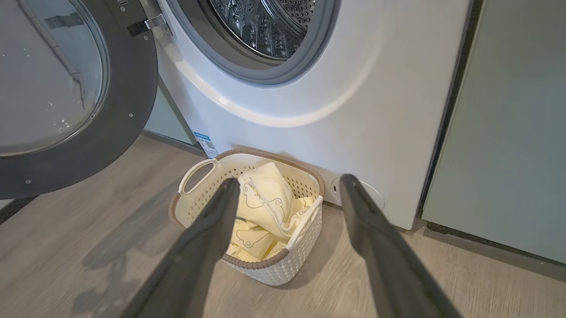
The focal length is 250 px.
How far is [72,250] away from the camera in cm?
69.2

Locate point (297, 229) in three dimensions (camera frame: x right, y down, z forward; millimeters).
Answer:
(23, 108, 375)

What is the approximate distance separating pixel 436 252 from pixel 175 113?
2.366ft

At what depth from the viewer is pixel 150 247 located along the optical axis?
63.6cm

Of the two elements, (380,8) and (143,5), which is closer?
(380,8)

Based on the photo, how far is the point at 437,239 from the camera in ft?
1.578

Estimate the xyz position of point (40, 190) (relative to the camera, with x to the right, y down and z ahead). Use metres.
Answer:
(-0.434, 0.056, 0.427)

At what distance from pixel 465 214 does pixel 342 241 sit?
0.238m

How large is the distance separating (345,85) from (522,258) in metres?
0.434

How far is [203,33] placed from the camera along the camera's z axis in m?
0.448

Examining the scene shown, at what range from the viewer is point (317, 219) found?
0.460 metres

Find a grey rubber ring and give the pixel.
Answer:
[320,38]

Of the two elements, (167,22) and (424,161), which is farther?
(167,22)

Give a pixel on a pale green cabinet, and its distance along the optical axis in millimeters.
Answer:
(536, 122), 233 millimeters

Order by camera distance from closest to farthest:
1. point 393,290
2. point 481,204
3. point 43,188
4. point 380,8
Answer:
1. point 393,290
2. point 380,8
3. point 481,204
4. point 43,188

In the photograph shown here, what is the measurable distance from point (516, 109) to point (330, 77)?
21.8 centimetres

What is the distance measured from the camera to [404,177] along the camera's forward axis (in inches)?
15.16

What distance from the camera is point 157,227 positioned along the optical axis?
0.681 meters

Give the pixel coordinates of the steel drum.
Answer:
(256, 13)

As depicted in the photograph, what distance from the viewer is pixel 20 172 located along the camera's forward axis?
39.4 centimetres
